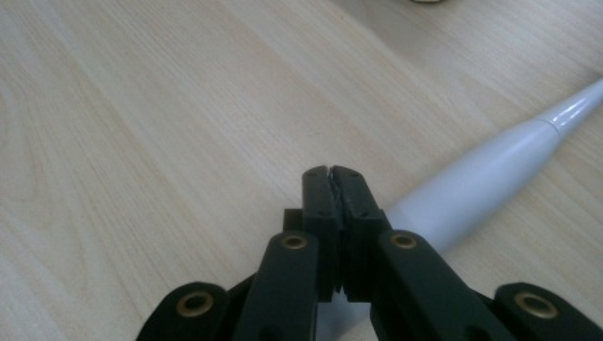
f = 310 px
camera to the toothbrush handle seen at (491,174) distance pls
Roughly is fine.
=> 5 in
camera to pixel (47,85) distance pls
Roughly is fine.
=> 6 in
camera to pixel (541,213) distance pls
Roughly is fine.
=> 5 in
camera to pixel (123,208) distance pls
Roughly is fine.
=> 5 in
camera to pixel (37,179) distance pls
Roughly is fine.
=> 5 in
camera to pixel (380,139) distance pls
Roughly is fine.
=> 6 in
